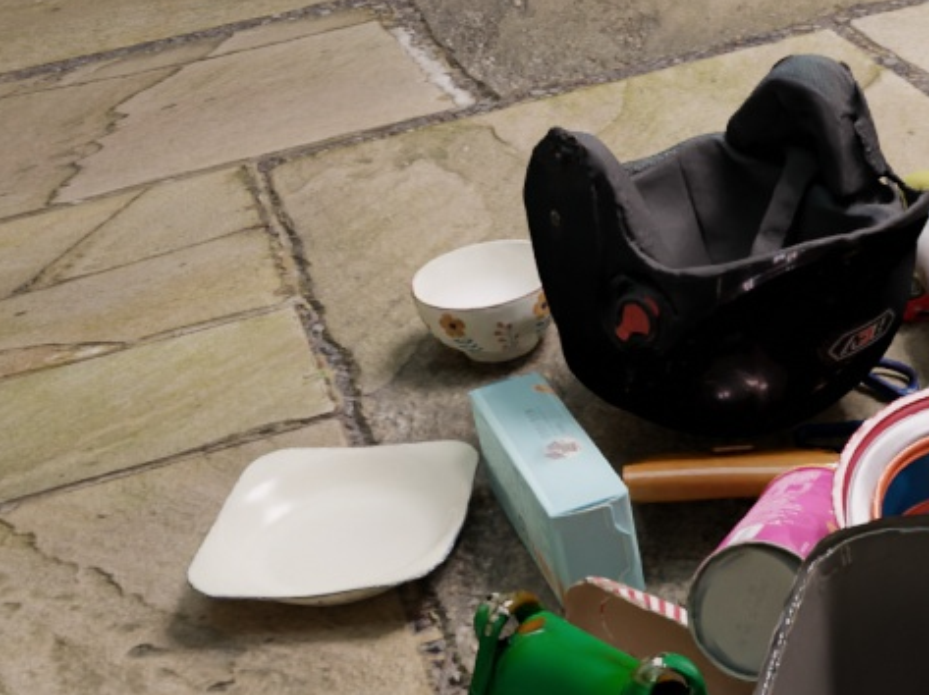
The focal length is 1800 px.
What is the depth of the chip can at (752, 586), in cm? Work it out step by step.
Edges: (829, 464), (722, 671)
Real span across the line of sight ≈ 12.2 cm
Apparent span = √((829 − 722)² + (671 − 464)²) = 233 px
Distance = focal length × real span / apparent span = 1800 × 12.2 / 233 = 94.2 cm
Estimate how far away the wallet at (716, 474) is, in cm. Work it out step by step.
Edges: (620, 476), (838, 461)
Real span across the line of sight ≈ 13.4 cm
Apparent span = √((838 − 620)² + (476 − 461)²) = 219 px
Distance = focal length × real span / apparent span = 1800 × 13.4 / 219 = 110.1 cm
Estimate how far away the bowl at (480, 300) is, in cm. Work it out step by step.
Edges: (414, 300), (546, 301)
Real span across the line of sight ≈ 9.7 cm
Apparent span = √((546 − 414)² + (301 − 300)²) = 132 px
Distance = focal length × real span / apparent span = 1800 × 9.7 / 132 = 132.3 cm
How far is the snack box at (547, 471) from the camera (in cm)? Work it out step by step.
Edges: (512, 375), (640, 589)
Real span across the line of sight ≈ 15.2 cm
Apparent span = √((640 − 512)² + (589 − 375)²) = 249 px
Distance = focal length × real span / apparent span = 1800 × 15.2 / 249 = 109.9 cm
